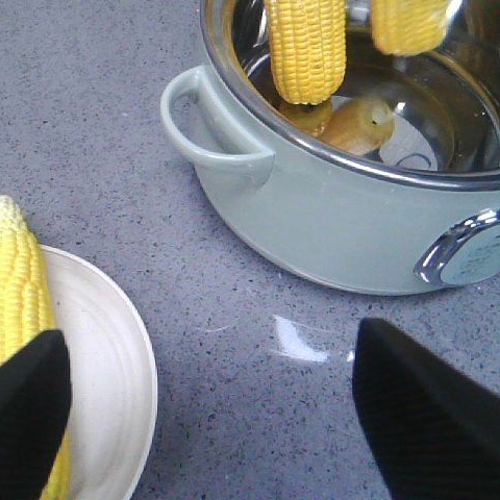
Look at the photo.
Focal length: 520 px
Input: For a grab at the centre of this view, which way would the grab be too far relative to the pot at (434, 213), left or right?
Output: left
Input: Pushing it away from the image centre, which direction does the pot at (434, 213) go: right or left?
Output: right
